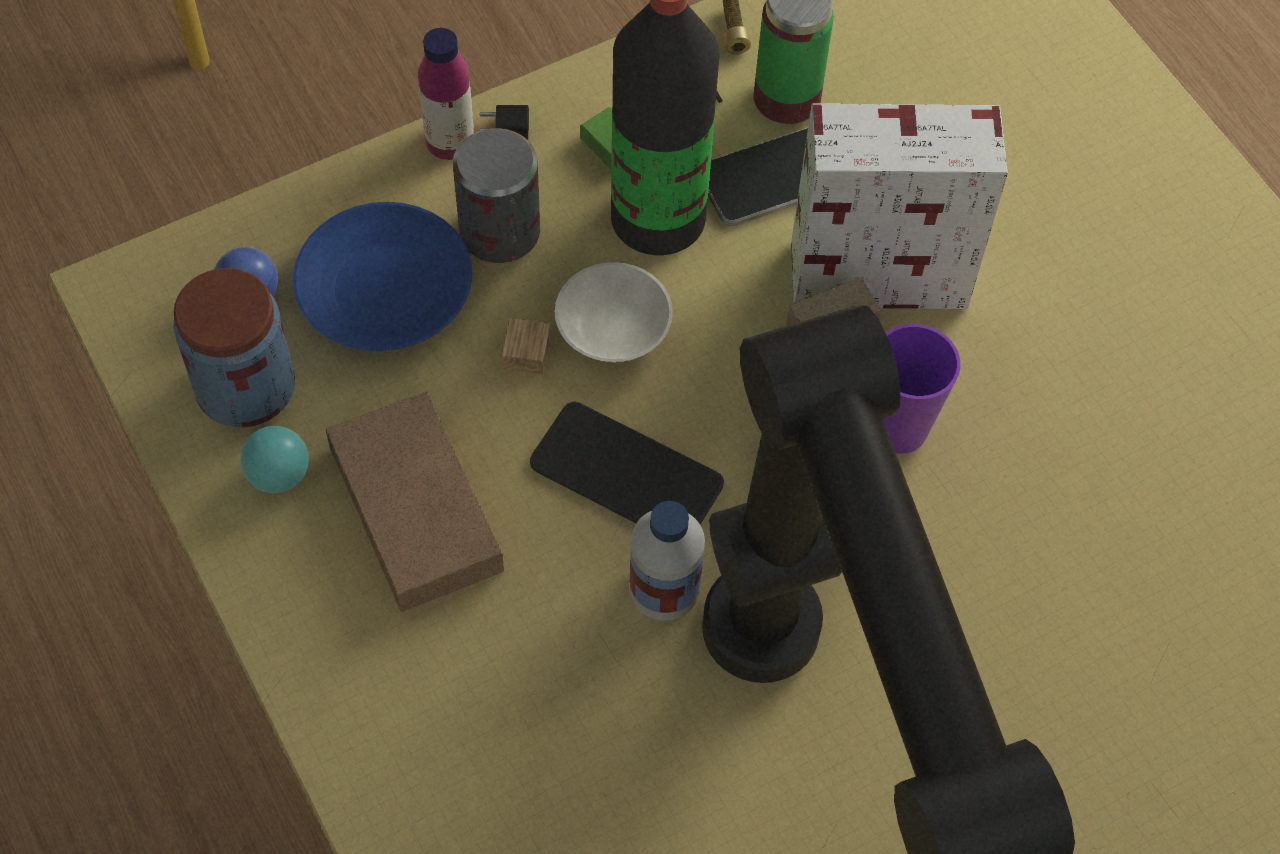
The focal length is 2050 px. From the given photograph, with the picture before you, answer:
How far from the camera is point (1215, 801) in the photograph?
1.626 m

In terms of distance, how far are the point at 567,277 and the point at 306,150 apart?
3.316 feet

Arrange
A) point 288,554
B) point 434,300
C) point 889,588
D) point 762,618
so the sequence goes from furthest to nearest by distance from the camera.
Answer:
point 434,300, point 288,554, point 762,618, point 889,588

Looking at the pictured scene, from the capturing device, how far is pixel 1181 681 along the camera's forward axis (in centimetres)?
167.6

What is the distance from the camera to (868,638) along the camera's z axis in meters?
1.234

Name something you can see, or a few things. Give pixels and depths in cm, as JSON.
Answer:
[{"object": "cup", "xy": [920, 376], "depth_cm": 175.6}, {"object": "plate", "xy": [382, 276], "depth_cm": 184.9}]

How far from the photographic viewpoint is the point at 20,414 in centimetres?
255.4

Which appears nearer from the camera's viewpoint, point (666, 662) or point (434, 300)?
point (666, 662)

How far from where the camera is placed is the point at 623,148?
1.758 m

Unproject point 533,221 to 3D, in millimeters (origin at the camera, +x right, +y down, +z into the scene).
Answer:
(-95, -184, 1834)

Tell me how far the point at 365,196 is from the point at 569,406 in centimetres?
29.7

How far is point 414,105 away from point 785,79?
102.6 centimetres

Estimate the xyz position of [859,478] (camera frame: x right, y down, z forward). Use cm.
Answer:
(13.4, 3.1, 124.8)

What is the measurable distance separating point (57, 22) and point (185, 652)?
98.8 centimetres

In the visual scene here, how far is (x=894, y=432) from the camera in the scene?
173.8 cm

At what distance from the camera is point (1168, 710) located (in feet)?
5.456

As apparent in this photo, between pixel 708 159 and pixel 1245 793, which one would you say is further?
pixel 708 159

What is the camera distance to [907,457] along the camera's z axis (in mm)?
1773
